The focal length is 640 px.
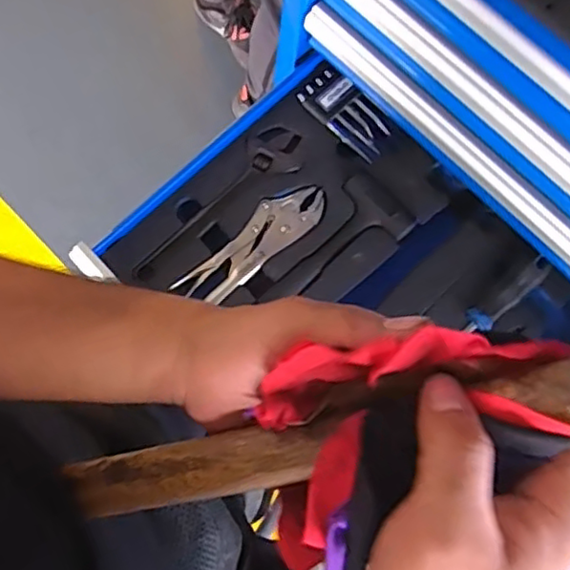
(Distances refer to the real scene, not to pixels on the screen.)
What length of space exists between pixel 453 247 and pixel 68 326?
504 mm

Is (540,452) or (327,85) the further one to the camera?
(327,85)

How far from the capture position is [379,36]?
25.68 inches

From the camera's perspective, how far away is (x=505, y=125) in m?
0.630

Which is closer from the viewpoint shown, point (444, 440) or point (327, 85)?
point (444, 440)

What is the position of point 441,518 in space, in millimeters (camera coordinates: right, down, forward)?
(52, 79, 229)

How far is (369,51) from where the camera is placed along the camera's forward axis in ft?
2.228

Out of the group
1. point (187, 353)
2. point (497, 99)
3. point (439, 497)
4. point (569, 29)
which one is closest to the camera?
point (439, 497)

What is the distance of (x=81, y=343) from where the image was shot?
314 millimetres

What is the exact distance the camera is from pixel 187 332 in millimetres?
305

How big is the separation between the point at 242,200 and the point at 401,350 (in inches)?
19.70

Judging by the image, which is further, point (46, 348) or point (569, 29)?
point (569, 29)

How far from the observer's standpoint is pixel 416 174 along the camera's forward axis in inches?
29.66

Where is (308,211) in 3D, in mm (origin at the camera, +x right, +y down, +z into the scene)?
(24, -85, 728)

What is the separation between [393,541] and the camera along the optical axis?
243mm

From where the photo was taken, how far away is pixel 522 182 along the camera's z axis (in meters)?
0.653

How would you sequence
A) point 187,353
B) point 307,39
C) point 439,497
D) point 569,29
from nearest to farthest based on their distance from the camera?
point 439,497
point 187,353
point 569,29
point 307,39

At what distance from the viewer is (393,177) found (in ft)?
2.416

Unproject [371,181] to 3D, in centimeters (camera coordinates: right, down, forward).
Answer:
(9.5, -11.8, 72.9)

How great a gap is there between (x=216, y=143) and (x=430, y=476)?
0.549 m

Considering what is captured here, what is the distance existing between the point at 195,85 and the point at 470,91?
1683 millimetres

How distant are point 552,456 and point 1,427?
11.06 inches

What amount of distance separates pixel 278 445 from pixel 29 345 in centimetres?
13.5
